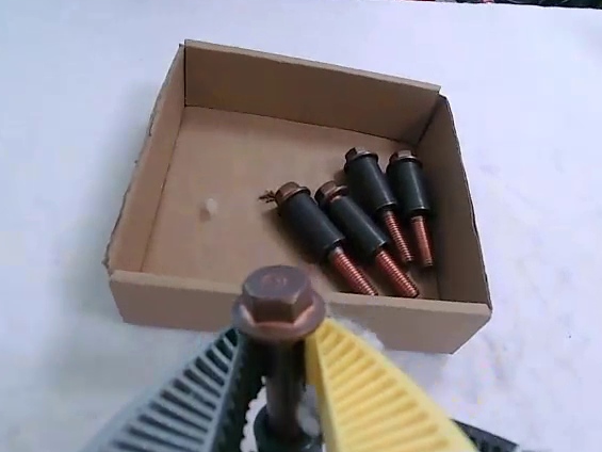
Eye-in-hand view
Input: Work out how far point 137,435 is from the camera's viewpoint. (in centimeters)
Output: roughly 8.4 cm
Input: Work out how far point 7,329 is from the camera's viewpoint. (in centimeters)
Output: roughly 21.6 cm
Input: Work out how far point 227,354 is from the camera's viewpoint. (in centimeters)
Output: roughly 10.8 cm
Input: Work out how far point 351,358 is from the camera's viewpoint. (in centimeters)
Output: roughly 10.0 cm
